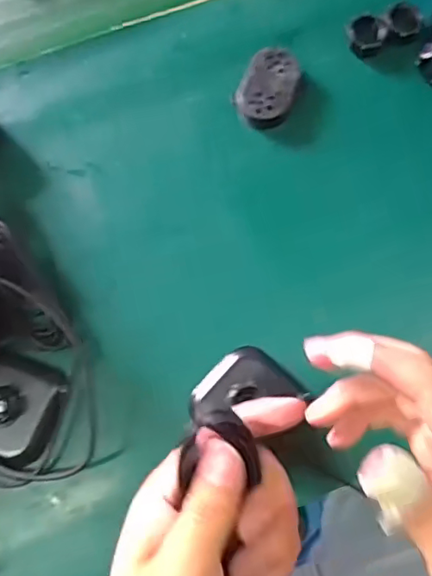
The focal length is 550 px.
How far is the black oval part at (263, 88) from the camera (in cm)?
36.6
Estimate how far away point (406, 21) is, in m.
0.378
